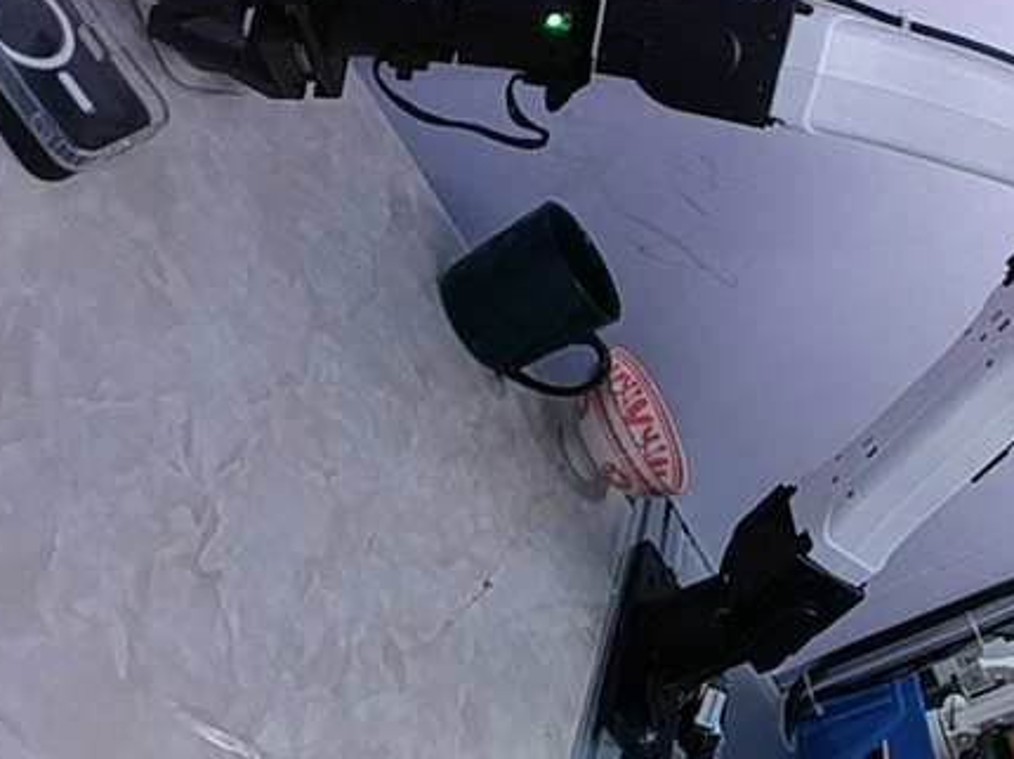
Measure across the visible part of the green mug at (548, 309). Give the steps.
Actual span ≈ 10.7 cm
Opposite edges: (477, 357), (607, 270)
Span in the image = sqrt((607 - 477)^2 + (357 - 270)^2) = 156 px
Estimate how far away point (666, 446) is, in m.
0.624
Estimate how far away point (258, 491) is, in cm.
30.7
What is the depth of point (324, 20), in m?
0.299
